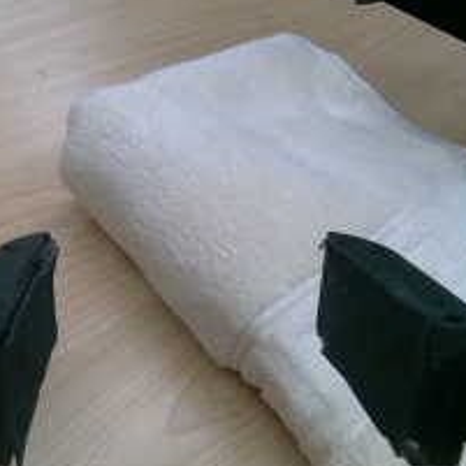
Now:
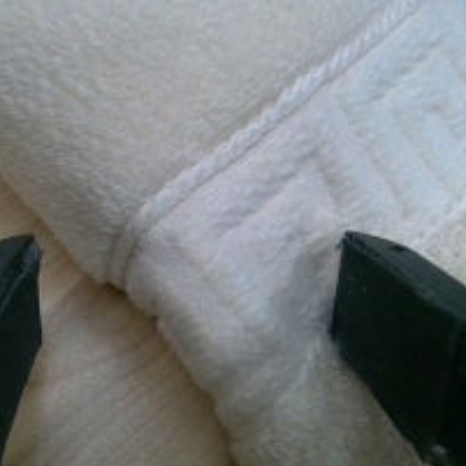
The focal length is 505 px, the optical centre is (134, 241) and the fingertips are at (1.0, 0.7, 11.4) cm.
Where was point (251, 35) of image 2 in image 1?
[317, 229]
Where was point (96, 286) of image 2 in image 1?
[216, 368]
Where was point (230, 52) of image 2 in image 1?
[306, 237]
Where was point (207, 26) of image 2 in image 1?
[292, 222]
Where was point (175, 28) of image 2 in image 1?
[275, 222]
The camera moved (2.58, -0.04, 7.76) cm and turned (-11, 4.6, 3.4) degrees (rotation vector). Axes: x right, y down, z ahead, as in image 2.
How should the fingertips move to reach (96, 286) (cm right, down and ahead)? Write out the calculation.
In image 1: (216, 368)
Lens distortion: small
Without the rotation = (216, 368) rotated by (11, -4.6, -3.4) degrees = (177, 264)
Disparity in x = 177 - 96 = 81 px
Pixels from centre = 177 - 134 = 43 px
Depth = (focal length * move right - pixels from centre * move ahead) / disparity = (505 * 2.58 - 43 * 7.76) / 81 = (1302.9 - 333.68) / 81 = 969.22 / 81 = 12.0 cm
Right of the camera = (x - centre x) * depth / focal length = (96 - 134) * 12.0 / 505 = -0.9 cm
Down from the camera = (y - centre y) * depth / focal length = (286 - 241) * 12.0 / 505 = 1.1 cm
Offset = (right, down, depth) - fingertips = (-0.9, 1.1, 12.0) - (1.0, 0.7, 11.4) = (-1.9, 0.4, 0.6) cm
Between the fingers? yes
